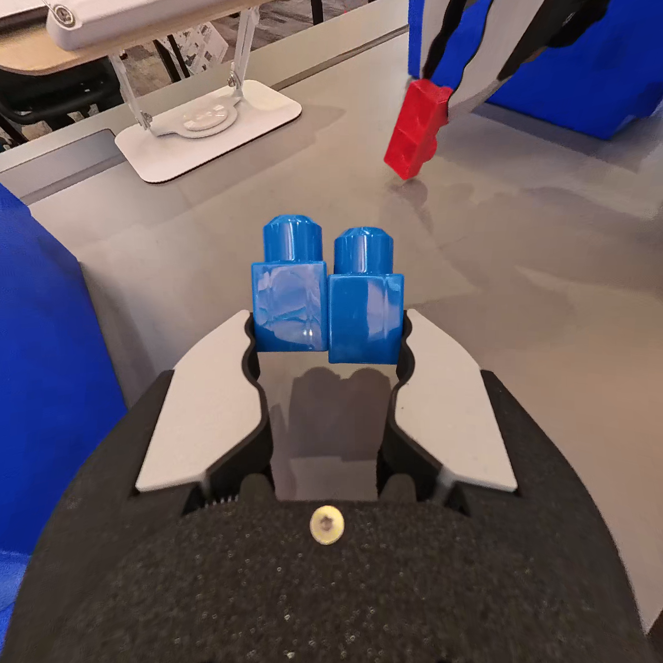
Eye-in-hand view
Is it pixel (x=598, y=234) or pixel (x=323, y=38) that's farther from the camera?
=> pixel (x=323, y=38)
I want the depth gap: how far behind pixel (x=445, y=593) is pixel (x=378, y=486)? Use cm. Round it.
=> approximately 11 centimetres
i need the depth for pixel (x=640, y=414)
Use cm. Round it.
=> approximately 16 centimetres
